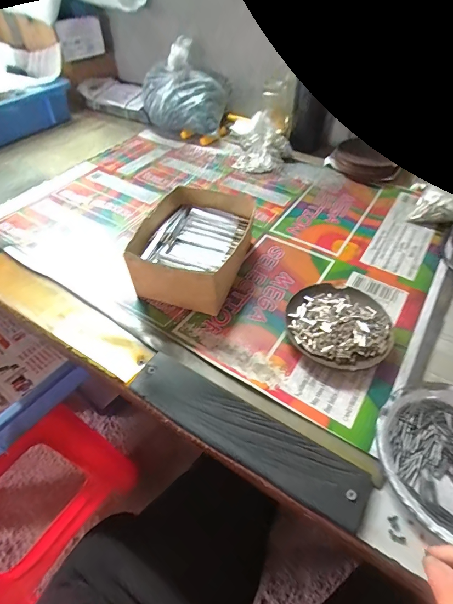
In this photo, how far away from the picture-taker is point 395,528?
0.27m

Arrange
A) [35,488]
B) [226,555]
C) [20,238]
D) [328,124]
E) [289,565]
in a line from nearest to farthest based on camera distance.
[226,555]
[20,238]
[328,124]
[289,565]
[35,488]

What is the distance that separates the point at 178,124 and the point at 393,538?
723 millimetres

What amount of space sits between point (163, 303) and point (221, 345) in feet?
0.30

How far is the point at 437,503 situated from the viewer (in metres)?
0.28

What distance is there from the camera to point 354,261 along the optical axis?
1.521 ft

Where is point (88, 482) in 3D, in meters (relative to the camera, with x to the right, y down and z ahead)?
(-0.285, 0.371, 0.703)

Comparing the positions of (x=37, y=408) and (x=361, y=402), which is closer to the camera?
(x=361, y=402)

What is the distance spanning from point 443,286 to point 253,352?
26.5cm

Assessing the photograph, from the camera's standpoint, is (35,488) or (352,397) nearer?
(352,397)

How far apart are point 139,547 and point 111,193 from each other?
520 mm

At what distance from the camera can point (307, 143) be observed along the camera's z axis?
664 mm

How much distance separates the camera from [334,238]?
49.7 centimetres

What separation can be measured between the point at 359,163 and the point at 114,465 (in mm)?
767

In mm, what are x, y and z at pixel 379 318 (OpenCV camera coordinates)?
(170, 19, 379)

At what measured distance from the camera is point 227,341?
381 mm

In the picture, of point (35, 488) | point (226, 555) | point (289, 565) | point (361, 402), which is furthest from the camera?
point (35, 488)

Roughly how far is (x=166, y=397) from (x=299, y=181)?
1.449 ft

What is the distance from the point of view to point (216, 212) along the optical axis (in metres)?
0.47

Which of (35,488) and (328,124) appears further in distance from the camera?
(35,488)

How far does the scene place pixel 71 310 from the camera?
0.41 metres

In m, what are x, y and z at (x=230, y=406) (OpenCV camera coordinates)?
(0.003, 0.099, 0.324)

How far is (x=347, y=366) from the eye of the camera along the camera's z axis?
34.7 centimetres
